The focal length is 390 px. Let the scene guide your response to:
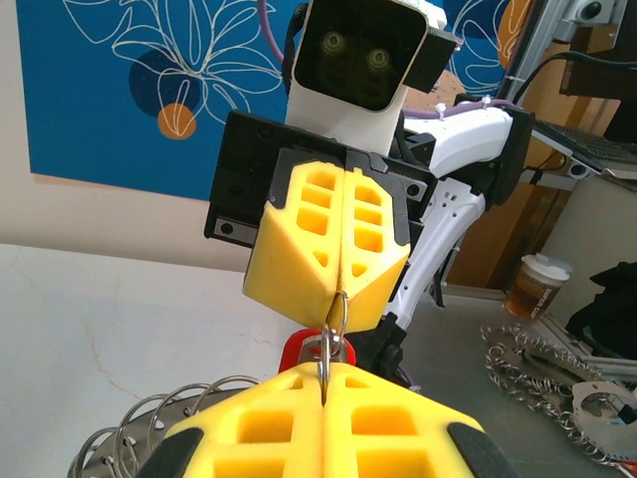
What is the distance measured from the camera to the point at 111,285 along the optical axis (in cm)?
64.6

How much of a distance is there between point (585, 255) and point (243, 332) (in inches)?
96.30

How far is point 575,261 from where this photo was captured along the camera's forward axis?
2408 mm

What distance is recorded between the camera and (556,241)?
8.451 ft

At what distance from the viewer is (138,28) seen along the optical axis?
0.588m

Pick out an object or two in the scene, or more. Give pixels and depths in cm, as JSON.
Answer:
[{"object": "red key", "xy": [297, 349], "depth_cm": 11.6}]

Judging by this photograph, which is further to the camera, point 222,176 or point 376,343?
point 376,343

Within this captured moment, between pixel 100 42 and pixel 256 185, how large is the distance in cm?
58.6

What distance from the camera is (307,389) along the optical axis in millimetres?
77

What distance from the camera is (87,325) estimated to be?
1.826 ft

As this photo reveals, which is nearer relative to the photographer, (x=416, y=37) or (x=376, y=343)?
(x=416, y=37)

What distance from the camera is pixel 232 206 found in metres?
0.176

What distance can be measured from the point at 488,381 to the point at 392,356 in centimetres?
28.4

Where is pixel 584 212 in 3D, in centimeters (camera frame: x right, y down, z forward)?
(163.8, -15.9, 239.1)

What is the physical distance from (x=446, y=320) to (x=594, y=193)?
2.143m

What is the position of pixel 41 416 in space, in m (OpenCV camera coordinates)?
(-0.304, 0.195, 0.424)

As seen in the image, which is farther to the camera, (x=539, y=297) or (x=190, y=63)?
(x=539, y=297)

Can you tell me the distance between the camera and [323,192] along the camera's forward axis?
0.448 feet
